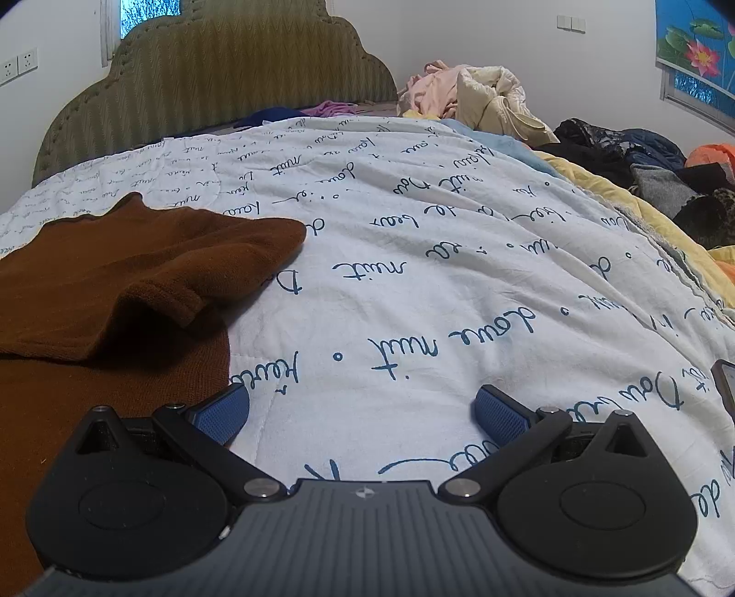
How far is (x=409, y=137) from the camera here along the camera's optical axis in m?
0.44

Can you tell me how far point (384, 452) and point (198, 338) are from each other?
0.10m

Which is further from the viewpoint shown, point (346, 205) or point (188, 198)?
point (188, 198)

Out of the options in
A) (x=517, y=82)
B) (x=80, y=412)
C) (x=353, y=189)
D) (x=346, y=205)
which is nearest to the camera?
(x=80, y=412)

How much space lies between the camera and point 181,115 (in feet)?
3.58

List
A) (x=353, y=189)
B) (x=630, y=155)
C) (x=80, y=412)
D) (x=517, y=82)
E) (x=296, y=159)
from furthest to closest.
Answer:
(x=517, y=82) > (x=630, y=155) > (x=296, y=159) > (x=353, y=189) > (x=80, y=412)

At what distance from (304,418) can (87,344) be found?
0.419 feet

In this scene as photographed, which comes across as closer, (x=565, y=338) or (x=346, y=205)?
(x=565, y=338)

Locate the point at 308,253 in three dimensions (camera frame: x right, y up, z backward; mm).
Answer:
(-37, 35, -221)

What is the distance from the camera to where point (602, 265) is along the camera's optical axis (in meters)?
0.20

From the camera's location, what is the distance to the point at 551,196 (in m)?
0.28

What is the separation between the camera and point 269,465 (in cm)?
11.4

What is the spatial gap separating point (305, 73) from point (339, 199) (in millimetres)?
1618

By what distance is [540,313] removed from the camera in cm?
16.2

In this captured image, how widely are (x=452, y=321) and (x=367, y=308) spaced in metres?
0.04

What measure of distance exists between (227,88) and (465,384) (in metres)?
1.57

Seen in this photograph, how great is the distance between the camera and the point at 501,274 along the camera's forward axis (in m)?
0.19

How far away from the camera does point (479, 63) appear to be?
158.1 cm

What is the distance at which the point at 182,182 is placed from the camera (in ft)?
1.28

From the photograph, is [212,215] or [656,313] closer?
[656,313]

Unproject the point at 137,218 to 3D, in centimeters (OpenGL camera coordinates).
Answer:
(-23.6, 9.1, -29.0)

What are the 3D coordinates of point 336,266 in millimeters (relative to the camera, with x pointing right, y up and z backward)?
(-17, 24, -210)

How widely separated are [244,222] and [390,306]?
118mm
